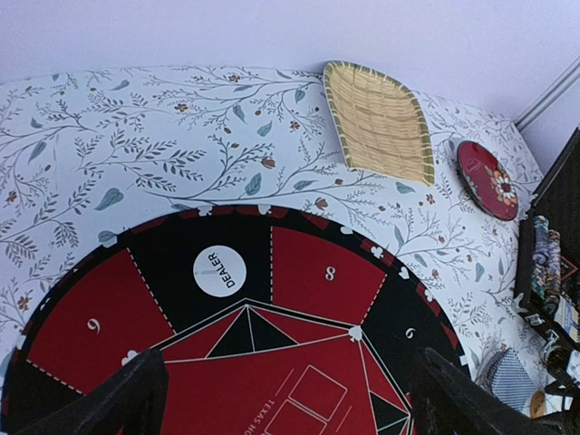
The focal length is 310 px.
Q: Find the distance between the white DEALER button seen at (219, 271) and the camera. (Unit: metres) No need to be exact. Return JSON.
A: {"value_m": 0.26}
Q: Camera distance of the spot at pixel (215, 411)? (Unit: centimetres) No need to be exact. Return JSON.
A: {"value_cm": 21}
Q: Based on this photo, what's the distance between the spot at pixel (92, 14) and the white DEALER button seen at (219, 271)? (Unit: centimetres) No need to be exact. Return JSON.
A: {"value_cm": 33}
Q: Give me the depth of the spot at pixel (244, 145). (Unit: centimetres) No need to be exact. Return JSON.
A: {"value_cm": 34}
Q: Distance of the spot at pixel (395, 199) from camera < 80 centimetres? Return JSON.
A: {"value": true}
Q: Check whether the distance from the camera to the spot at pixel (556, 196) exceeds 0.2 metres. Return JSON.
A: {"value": true}
